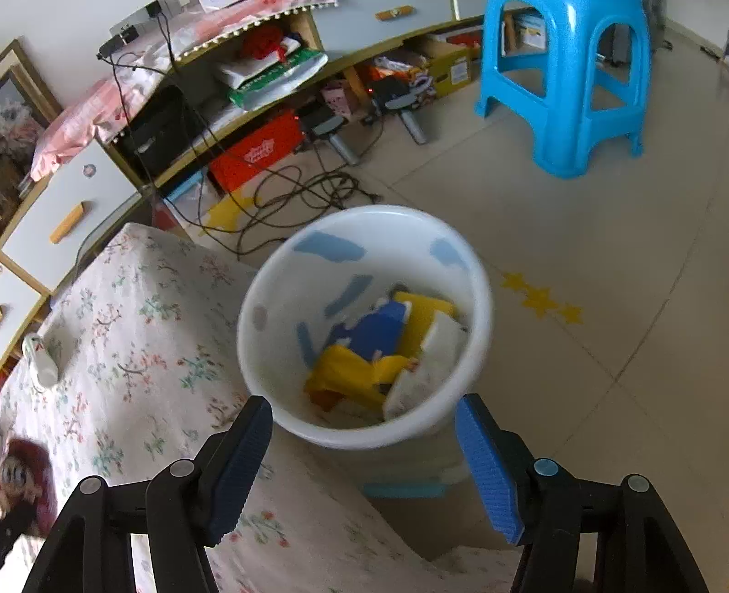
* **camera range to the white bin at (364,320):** 0.293m.
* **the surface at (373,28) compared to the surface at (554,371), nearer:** The surface at (554,371).
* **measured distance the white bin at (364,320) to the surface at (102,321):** 0.291m.
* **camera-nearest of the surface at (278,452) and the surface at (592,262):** The surface at (278,452).
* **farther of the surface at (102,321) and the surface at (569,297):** The surface at (569,297).
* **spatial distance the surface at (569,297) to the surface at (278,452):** 0.513m.
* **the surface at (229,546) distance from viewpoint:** 0.150m.
